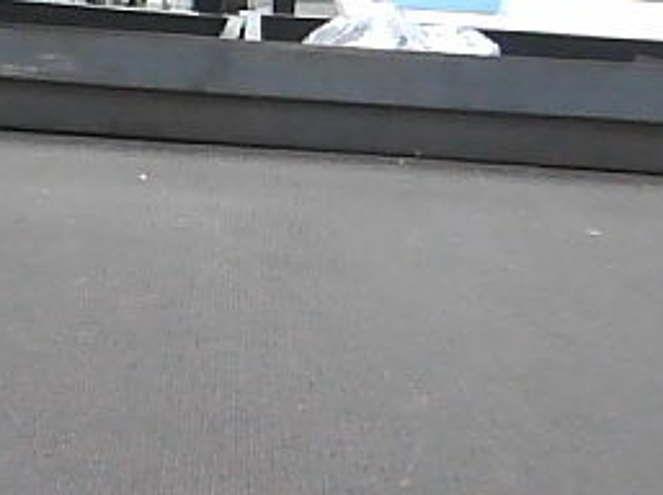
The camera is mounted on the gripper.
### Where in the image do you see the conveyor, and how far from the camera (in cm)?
x=150, y=326, 61.8 cm

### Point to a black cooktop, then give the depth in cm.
Not visible.

